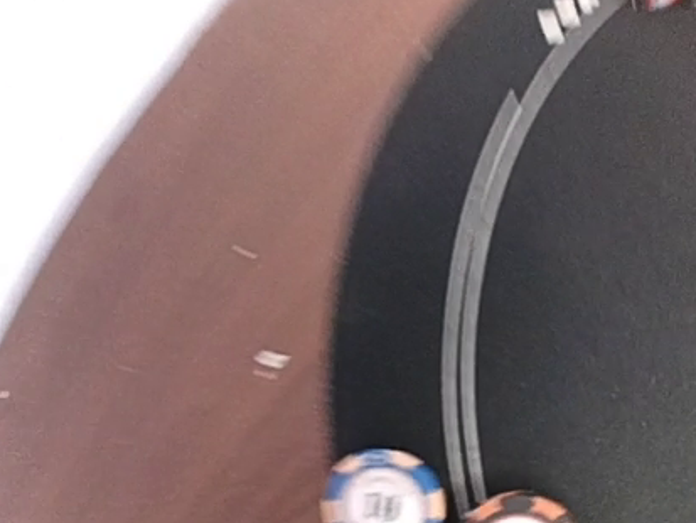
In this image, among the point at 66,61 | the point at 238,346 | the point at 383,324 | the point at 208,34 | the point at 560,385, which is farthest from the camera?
the point at 208,34

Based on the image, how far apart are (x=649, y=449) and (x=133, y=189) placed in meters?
0.262

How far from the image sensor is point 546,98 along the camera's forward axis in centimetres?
19.2

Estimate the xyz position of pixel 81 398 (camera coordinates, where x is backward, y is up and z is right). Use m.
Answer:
(-0.267, -0.067, -0.139)

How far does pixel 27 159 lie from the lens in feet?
0.925

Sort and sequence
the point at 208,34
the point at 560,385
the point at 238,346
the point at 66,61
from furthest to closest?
the point at 208,34
the point at 66,61
the point at 238,346
the point at 560,385

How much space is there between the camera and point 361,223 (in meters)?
0.212

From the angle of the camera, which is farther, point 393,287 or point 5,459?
point 5,459

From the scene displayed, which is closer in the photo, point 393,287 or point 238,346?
point 393,287

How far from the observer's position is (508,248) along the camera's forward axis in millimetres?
184

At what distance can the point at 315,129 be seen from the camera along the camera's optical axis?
0.237m

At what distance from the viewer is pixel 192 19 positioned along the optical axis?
0.974 feet

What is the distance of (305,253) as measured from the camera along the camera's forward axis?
22.3 centimetres

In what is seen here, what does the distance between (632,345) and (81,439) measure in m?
0.256

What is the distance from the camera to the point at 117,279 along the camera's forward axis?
27.3cm

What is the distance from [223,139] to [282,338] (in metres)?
0.103

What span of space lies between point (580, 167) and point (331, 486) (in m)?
0.139

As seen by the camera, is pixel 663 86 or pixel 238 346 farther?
pixel 238 346

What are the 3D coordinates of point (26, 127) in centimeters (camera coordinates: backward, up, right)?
(-27.1, 7.5, -17.5)

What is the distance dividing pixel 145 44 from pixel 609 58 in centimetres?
23.6

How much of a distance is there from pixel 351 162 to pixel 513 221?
0.071 meters

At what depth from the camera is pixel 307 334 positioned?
8.40 inches

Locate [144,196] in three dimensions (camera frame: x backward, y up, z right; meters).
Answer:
(-0.278, 0.034, -0.105)
